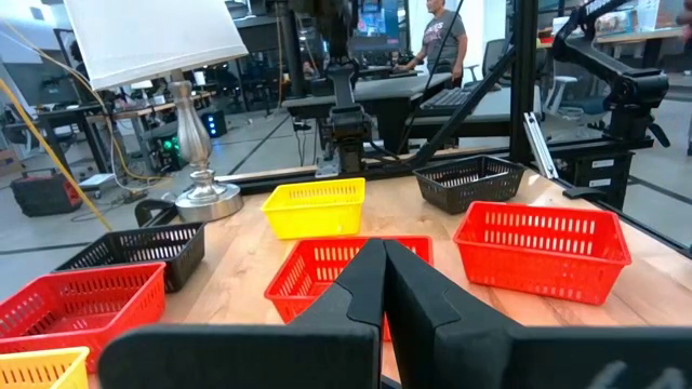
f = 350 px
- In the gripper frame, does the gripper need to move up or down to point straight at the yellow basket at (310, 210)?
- Down
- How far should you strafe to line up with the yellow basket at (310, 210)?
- 6.6 centimetres left
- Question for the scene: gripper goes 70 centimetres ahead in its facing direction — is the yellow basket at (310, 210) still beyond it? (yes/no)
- No
